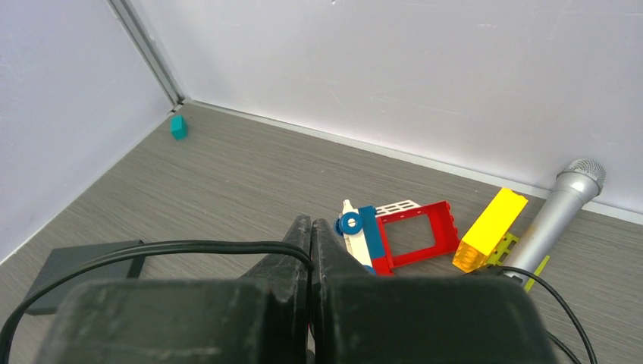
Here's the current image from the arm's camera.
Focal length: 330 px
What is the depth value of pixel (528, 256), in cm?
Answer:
Approximately 37.5 cm.
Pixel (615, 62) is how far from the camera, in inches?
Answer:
I'd estimate 13.1 in.
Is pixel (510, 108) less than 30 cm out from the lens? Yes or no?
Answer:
No
